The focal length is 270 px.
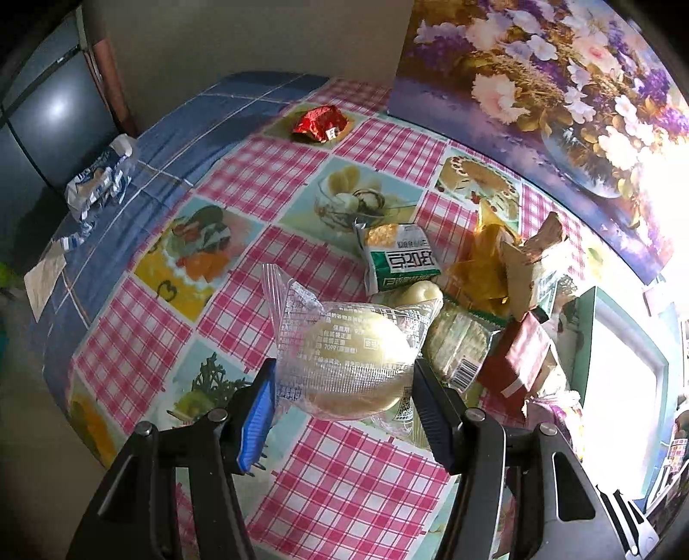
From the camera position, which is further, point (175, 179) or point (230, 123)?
point (230, 123)

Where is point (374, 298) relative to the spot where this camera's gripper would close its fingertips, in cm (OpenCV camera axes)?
(2.6, -3.3, 8.9)

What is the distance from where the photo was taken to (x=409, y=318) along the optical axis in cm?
12.1

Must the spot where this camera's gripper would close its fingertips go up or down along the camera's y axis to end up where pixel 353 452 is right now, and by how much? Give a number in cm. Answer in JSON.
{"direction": "down", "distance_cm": 8.1}

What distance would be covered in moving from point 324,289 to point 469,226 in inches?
6.69

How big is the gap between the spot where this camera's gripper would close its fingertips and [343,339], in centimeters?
3.0

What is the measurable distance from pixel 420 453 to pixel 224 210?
29.6 centimetres

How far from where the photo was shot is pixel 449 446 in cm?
6.3

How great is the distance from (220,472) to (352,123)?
1.328ft

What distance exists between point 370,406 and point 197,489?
2.91 inches

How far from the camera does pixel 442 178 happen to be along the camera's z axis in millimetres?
281

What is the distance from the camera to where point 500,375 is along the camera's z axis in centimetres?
17.6

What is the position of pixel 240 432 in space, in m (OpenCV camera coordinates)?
(-0.030, 0.040, 0.066)

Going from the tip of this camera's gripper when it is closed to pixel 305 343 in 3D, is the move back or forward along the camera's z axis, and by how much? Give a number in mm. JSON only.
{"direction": "back", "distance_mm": 24}

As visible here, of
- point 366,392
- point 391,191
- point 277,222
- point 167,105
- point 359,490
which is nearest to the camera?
point 366,392

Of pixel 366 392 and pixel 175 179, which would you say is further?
pixel 175 179

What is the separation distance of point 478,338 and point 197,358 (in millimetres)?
227

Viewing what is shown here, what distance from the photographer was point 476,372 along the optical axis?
17.5 cm

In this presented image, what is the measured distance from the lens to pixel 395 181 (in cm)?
27.4

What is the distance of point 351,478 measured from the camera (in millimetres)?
161

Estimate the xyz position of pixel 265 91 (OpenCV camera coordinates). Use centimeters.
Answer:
(-14.9, -39.2, 37.9)

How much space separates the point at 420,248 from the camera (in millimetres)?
210

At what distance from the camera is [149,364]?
186mm

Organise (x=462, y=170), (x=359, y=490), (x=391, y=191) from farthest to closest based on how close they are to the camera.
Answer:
(x=462, y=170) → (x=391, y=191) → (x=359, y=490)

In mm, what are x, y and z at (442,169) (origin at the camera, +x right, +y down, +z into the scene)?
(126, -160, 290)

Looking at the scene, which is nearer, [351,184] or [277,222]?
[277,222]

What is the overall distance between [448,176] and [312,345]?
0.28 metres
